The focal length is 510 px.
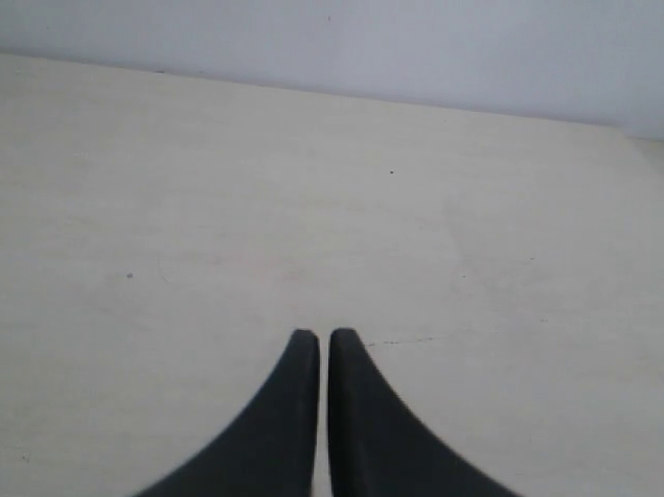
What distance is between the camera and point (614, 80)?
24.16 inches

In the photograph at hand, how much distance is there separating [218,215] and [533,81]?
1.394 feet

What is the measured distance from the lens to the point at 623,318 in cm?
38.6

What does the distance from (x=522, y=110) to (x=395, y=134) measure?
0.185 meters

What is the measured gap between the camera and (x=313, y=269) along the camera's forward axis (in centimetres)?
38.7

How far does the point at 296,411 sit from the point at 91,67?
2.181ft

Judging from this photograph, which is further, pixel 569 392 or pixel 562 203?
pixel 562 203

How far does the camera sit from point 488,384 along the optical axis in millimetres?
325

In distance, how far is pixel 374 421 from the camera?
0.080 m

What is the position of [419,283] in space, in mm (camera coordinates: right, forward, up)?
(66, 389, -26)

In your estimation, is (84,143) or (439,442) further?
(84,143)

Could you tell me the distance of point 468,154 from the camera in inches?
21.94

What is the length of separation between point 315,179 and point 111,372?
0.831ft

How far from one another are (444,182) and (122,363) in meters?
0.334

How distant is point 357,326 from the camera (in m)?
0.350

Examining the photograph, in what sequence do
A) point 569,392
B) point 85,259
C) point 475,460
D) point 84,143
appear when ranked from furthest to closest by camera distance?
point 84,143 > point 85,259 > point 569,392 > point 475,460

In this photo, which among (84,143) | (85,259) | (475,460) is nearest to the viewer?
(475,460)

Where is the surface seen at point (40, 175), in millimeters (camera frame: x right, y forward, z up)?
(-251, 445, 63)

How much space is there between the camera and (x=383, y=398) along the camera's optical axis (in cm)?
8.7

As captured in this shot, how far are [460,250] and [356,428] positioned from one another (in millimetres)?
364

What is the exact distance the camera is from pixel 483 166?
1.767 ft

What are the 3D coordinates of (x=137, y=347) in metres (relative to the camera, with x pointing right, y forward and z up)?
(-0.119, 0.319, -0.060)
